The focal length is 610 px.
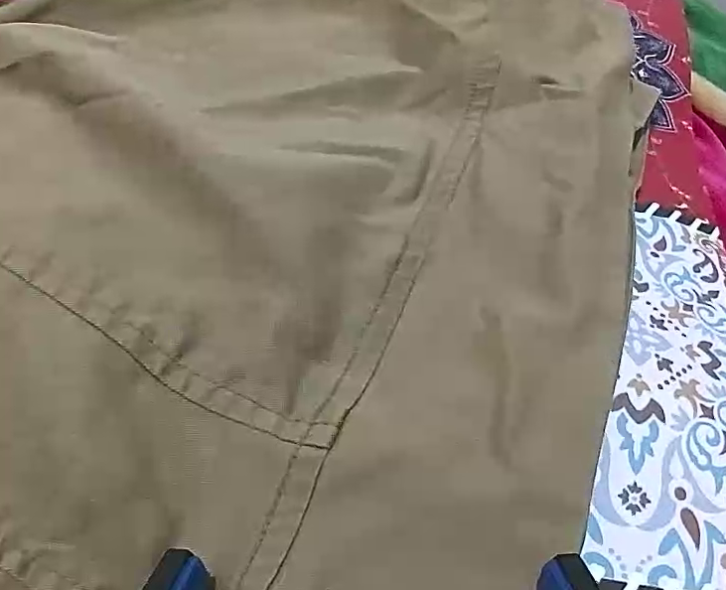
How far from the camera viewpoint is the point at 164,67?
197 mm

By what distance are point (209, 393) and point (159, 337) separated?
1.8cm

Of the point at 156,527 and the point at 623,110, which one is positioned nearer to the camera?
the point at 156,527

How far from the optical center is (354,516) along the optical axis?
11.6cm

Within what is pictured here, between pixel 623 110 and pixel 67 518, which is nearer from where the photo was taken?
pixel 67 518

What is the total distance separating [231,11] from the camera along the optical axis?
0.227 meters

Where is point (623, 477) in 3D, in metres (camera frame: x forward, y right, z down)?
(0.137, 0.064, 0.043)

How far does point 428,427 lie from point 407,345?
0.022m

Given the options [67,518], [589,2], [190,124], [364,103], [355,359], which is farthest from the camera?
[589,2]

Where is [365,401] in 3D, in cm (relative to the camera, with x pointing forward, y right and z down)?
(13.2, 0.1, 2.3)

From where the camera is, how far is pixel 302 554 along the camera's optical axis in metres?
0.110

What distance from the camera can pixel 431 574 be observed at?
0.358ft

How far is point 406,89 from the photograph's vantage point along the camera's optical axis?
0.204 metres

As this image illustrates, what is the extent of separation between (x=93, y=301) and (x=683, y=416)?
0.505ft

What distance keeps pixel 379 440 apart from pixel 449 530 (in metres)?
0.024

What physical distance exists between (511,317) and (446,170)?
5.3cm

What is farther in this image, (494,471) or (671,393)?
(671,393)

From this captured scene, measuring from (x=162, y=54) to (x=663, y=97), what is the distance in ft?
0.754

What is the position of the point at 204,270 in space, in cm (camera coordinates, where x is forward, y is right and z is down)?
(14.6, -3.8, -0.7)

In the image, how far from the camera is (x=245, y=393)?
130mm

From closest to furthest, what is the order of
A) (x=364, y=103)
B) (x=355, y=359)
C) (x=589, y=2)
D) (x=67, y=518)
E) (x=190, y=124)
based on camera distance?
(x=67, y=518)
(x=355, y=359)
(x=190, y=124)
(x=364, y=103)
(x=589, y=2)

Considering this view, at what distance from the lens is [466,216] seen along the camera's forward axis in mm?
170

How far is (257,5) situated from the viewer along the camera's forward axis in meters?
0.229
